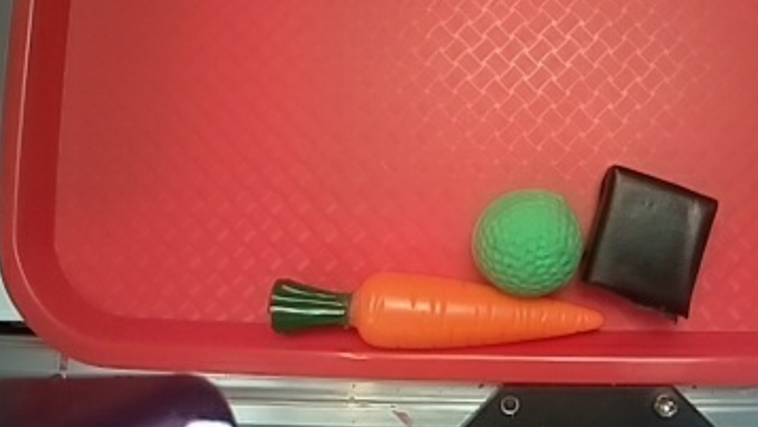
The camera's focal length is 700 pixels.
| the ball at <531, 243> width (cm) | 4.3 |
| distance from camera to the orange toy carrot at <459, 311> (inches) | 10.5 |
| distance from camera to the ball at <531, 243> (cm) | 26.5 |
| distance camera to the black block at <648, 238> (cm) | 27.1 |
